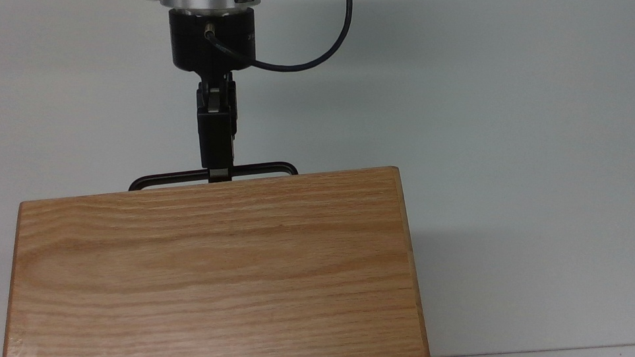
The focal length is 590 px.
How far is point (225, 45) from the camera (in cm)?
50.4
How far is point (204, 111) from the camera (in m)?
0.49
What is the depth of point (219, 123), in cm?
49.2
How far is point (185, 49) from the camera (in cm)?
50.5
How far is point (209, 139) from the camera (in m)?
0.50
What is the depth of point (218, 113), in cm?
48.8
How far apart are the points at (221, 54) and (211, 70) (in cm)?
1.7
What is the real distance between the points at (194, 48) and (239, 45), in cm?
3.8
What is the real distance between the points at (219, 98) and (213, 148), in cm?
9.5
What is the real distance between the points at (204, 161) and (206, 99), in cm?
5.3
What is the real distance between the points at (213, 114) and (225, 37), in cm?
6.8
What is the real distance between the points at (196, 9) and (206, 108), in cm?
8.5
